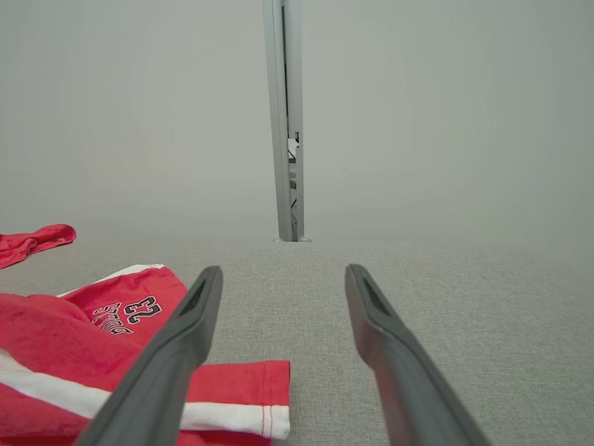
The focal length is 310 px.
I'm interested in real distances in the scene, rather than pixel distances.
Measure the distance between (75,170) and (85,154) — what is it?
55mm

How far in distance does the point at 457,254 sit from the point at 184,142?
59.1cm

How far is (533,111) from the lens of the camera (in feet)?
2.047

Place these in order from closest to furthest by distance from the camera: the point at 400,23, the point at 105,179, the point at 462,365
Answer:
the point at 462,365
the point at 400,23
the point at 105,179

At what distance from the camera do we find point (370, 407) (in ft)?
0.698

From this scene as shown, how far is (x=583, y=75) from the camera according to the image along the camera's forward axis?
58.9cm

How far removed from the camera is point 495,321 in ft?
0.975

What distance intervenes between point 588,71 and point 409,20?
353 mm

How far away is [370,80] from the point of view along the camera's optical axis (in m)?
0.630

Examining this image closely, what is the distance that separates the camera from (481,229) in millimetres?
736

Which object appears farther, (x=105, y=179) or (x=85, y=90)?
(x=105, y=179)

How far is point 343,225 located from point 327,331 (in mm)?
506

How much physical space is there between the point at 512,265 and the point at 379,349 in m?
0.418

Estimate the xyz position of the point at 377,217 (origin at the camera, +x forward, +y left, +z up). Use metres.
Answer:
(0.752, -0.192, 0.012)

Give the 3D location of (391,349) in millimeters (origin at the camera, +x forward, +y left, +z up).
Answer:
(75, -23, -30)

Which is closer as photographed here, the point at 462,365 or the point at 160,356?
the point at 160,356

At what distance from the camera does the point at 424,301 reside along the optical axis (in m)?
0.323

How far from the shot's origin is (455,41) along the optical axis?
59.0cm

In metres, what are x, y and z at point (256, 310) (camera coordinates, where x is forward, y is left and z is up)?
(0.307, 0.041, -0.088)

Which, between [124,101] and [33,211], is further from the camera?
[33,211]

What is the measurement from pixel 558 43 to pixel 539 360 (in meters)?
0.619

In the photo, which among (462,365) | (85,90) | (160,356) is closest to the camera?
(160,356)

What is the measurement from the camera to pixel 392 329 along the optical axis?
3.11 inches
